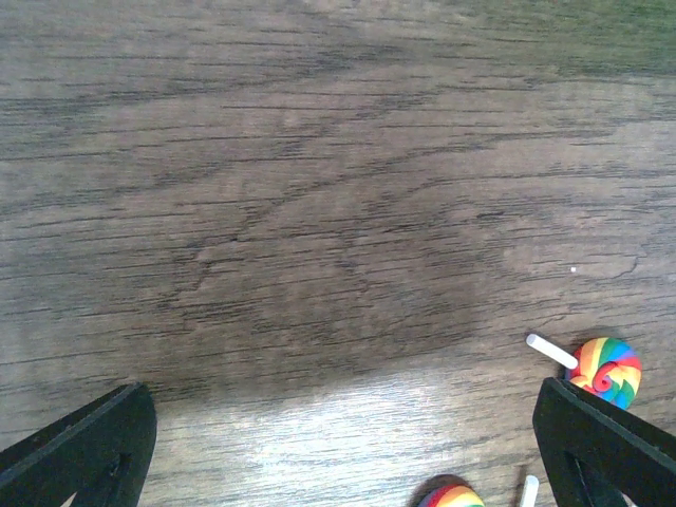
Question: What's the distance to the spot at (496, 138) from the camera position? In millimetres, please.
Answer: 108 millimetres.

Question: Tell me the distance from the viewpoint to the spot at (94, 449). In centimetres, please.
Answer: It's about 7.3 centimetres away.

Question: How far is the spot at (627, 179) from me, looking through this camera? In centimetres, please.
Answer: Roughly 12.0 centimetres from the viewpoint.

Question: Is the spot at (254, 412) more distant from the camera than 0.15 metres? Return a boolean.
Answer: False

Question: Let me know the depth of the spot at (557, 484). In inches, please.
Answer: Estimated at 3.4 inches.

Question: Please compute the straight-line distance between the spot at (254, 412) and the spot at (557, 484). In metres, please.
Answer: I'd say 0.070 metres.

